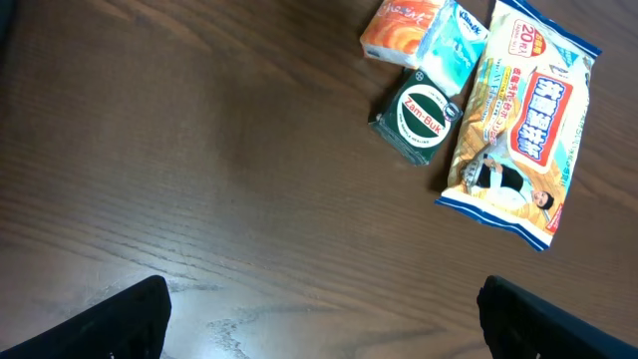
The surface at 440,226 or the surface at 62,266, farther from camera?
surface at 440,226
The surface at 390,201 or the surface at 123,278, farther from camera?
surface at 390,201
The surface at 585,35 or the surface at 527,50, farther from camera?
surface at 585,35
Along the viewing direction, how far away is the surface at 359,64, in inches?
11.7
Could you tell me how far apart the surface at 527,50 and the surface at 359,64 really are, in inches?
6.4
